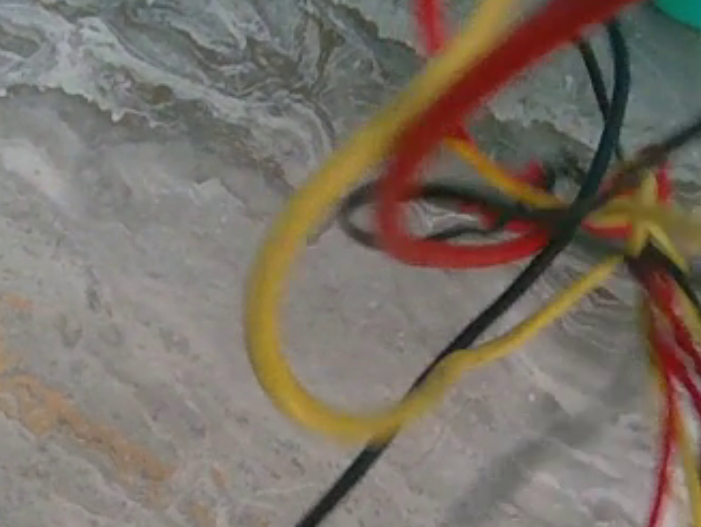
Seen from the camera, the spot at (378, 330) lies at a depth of 21.4 cm.
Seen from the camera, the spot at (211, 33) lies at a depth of 21.6 cm.
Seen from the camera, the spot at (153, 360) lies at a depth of 18.9 cm.
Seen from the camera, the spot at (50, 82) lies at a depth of 19.6 cm.
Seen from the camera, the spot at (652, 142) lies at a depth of 26.7 cm.
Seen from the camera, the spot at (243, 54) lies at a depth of 21.8 cm.
